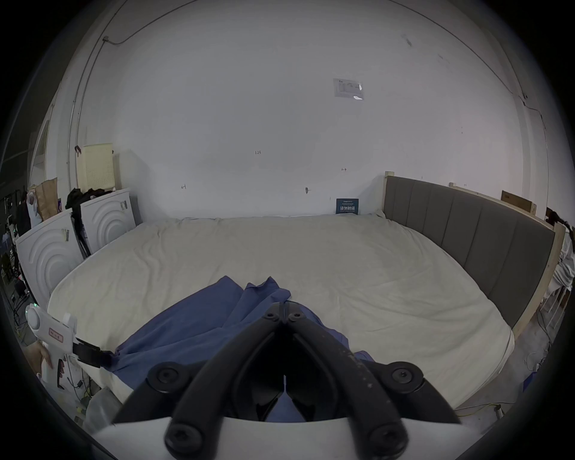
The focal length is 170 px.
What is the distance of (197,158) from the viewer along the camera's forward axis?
1.113 m

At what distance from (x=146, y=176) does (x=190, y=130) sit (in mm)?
620

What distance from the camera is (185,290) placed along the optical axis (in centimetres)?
45.1

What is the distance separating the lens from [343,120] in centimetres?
100.6

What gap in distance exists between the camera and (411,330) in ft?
0.946

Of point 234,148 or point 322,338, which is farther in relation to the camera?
point 234,148

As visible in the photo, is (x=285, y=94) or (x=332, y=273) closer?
(x=332, y=273)

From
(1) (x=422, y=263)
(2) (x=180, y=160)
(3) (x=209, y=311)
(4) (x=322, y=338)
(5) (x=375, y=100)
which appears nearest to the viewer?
(4) (x=322, y=338)

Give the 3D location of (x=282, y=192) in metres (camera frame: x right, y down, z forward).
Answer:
(-0.034, -0.274, 1.201)

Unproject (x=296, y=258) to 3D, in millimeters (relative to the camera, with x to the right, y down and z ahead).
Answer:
(35, 106, 634)

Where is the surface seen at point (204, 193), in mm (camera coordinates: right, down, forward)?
(-645, -288, 1209)

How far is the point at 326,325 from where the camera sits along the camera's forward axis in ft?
1.156

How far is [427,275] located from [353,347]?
0.382m

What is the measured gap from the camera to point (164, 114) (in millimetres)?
959

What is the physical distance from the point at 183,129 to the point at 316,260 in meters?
1.360

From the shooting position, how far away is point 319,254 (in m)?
0.652

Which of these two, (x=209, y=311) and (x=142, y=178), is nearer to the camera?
(x=209, y=311)

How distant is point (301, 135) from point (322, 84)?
0.442m

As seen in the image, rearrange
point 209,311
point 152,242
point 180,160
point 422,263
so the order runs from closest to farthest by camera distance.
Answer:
point 209,311 < point 422,263 < point 152,242 < point 180,160

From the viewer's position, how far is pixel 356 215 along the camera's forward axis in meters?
1.133

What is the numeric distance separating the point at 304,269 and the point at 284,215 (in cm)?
74.0

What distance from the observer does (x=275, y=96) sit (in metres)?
0.954

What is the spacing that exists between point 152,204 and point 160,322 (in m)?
1.394
